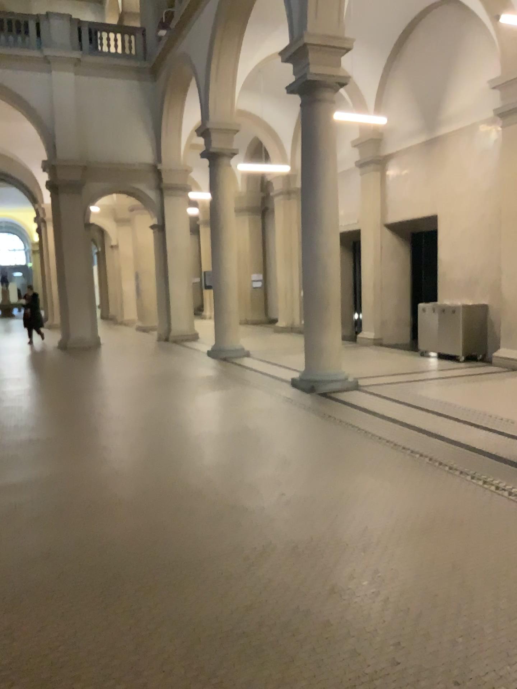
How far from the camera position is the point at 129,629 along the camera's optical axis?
2.66 meters

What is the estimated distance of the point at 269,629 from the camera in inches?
103

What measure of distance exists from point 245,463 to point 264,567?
1.82m

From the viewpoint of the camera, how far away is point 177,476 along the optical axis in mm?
4695

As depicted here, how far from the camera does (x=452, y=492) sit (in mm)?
4199

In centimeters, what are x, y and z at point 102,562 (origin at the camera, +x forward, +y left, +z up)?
(330, 88, -129)

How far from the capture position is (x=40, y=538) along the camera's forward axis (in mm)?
3641

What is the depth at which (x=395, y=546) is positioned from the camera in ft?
11.1

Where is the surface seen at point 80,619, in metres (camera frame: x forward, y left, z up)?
(2.76, 0.84, -1.35)

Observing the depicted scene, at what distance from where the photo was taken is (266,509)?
13.1 feet

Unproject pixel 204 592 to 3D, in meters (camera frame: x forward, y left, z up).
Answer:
(2.95, 0.27, -1.30)

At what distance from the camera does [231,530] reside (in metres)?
3.67

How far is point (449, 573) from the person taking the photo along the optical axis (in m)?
3.07

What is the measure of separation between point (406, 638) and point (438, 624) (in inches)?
7.7
